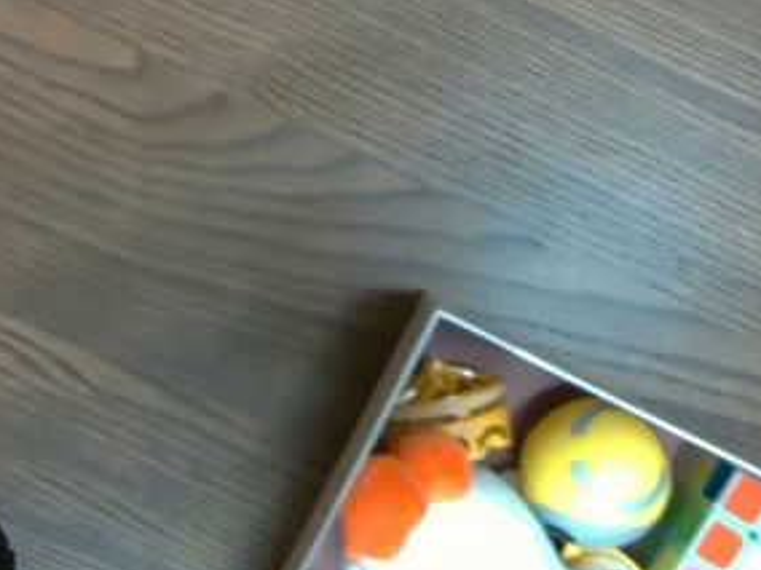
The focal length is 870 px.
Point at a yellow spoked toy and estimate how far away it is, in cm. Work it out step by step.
Location: (593, 458)
Opposite edges: (531, 433), (659, 512)
Apparent size = √((659 − 531)² + (512 − 433)²) = 150 px
True size ≈ 5.6 cm
Distance = focal length × true size ÷ apparent size = 870 × 5.6 ÷ 150 = 32.5 cm
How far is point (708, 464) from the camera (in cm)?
34.0
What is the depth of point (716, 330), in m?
0.382
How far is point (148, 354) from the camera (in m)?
0.365
